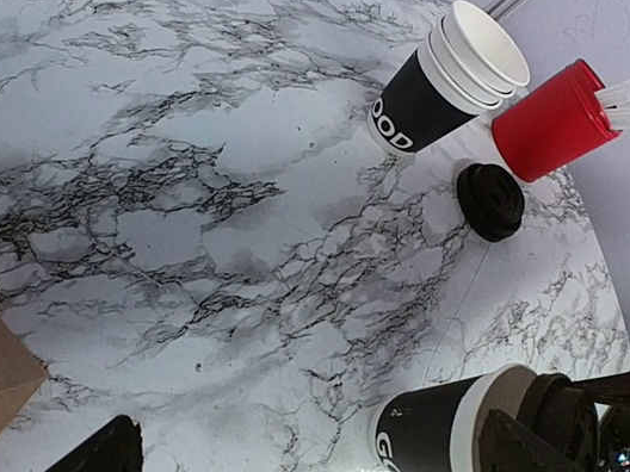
Q1. how far is the round black lid away from the gripper tips
A1. 14.4 inches

Q2. How far ahead, along the approach direction, is the small black paper cup near x=424, y=432 from the gripper fingers?
A2. 3.1 inches

Q3. Where does the small black paper cup near x=424, y=432 sit, left or right, with respect to the gripper?
A3. right

